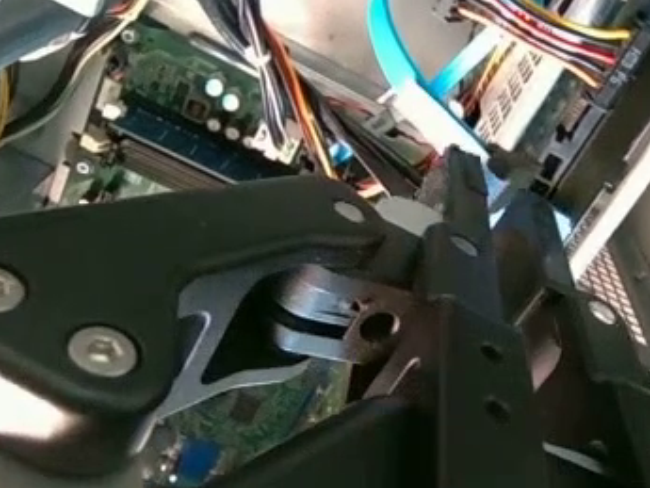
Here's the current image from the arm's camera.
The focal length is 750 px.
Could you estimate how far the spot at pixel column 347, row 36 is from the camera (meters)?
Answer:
0.358
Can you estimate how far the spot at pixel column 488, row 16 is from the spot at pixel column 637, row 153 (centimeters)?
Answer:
6.0
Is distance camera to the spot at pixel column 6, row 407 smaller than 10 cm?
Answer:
yes
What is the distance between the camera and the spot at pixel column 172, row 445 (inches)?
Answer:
18.2
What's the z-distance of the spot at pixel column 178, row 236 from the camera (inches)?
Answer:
3.7
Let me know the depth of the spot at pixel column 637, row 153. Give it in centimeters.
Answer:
20.6
